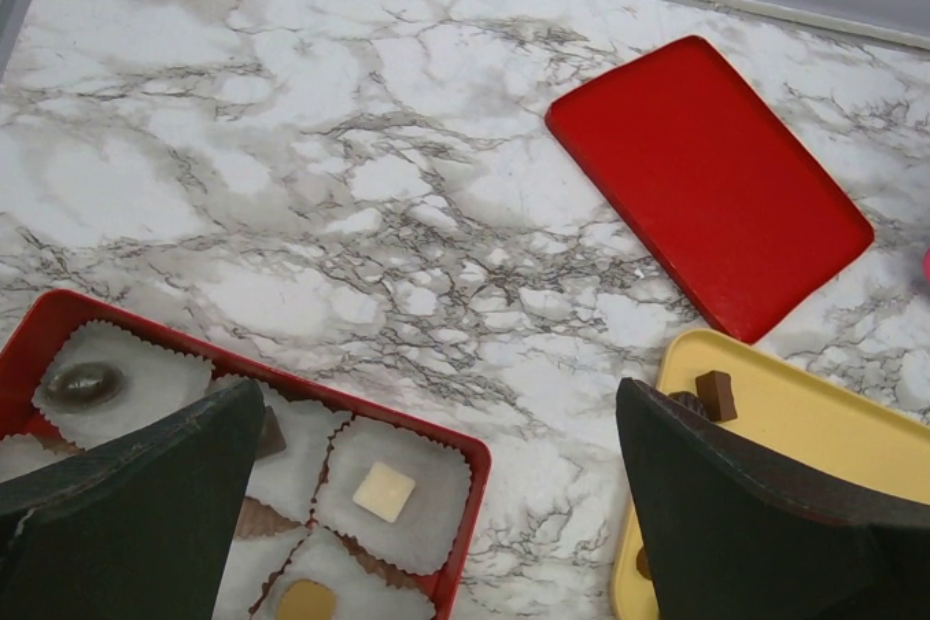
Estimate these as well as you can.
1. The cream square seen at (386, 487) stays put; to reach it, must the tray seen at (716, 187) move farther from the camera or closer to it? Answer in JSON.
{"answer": "closer"}
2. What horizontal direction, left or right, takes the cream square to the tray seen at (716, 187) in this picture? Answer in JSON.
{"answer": "right"}
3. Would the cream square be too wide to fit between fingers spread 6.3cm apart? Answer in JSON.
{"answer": false}
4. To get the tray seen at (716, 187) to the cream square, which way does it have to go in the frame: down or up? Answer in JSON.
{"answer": "down"}
